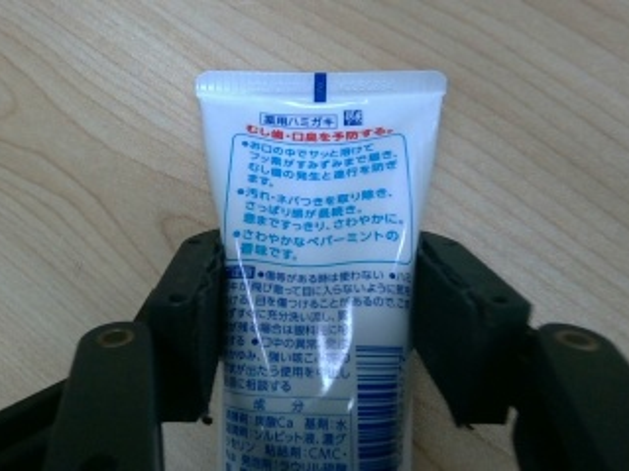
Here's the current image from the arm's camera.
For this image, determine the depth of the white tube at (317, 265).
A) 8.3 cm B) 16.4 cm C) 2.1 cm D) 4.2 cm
A) 8.3 cm
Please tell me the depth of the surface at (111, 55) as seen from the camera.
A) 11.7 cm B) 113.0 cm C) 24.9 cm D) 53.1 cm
A) 11.7 cm
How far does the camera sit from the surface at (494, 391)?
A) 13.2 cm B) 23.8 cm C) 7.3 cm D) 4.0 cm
C) 7.3 cm
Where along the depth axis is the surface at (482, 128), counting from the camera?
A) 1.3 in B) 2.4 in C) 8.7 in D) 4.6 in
D) 4.6 in
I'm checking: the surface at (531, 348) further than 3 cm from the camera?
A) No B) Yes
B) Yes
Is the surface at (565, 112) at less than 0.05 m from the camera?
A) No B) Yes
A) No
